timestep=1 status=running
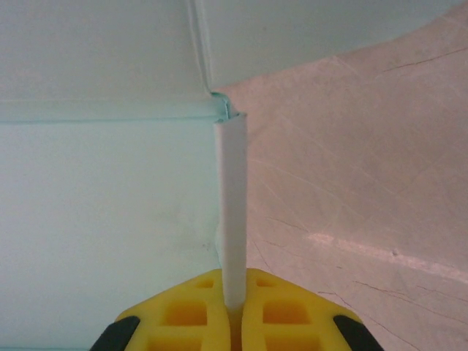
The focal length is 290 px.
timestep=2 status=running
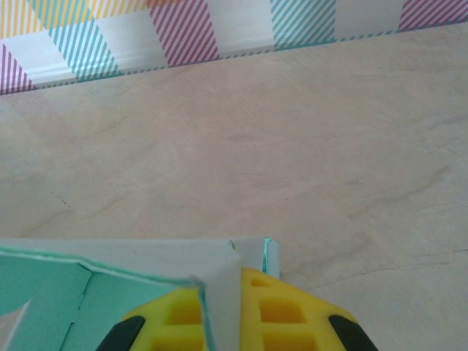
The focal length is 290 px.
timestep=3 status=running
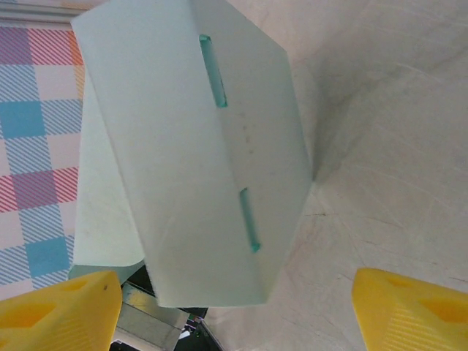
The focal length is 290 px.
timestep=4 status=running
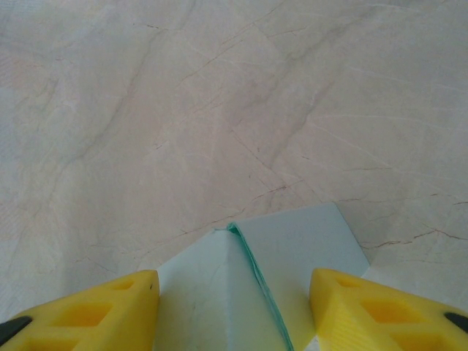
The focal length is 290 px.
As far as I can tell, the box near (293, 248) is 106 mm from the camera.
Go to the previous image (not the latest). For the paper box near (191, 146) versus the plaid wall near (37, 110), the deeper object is the plaid wall.
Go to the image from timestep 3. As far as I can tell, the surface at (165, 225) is 99 mm from the camera.
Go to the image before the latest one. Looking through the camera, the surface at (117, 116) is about 96 mm away.
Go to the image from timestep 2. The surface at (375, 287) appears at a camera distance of 181 mm.
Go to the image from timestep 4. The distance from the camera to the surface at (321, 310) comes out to 83 mm.
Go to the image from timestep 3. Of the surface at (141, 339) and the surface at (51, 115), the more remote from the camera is the surface at (51, 115).
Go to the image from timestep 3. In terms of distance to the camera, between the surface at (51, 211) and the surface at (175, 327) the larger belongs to the surface at (51, 211).
